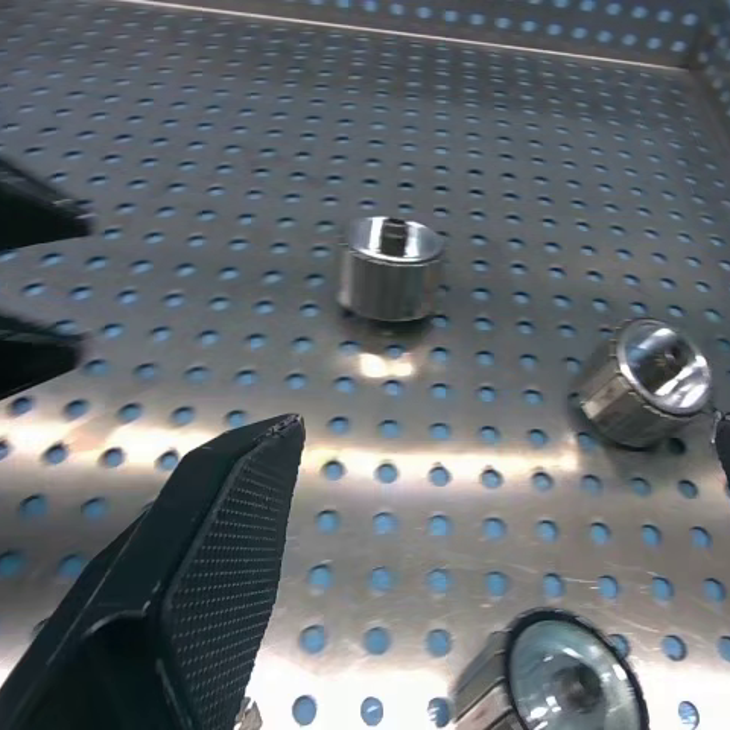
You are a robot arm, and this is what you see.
The true width of the glossy fluted metal roller at <647, 380> is 4.9 centimeters.
In this image, the depth of the glossy fluted metal roller at <647, 380> is roughly 22.2 centimeters.
